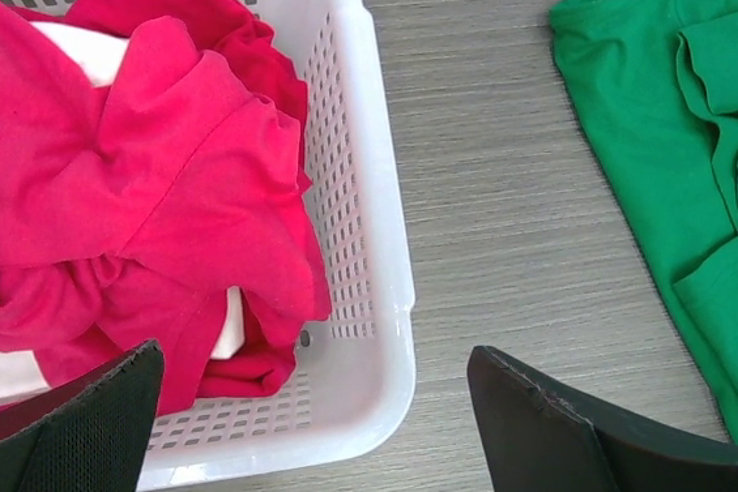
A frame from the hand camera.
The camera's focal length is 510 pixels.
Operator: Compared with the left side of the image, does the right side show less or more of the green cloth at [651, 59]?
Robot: more
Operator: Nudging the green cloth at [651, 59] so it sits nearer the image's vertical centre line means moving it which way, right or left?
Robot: left
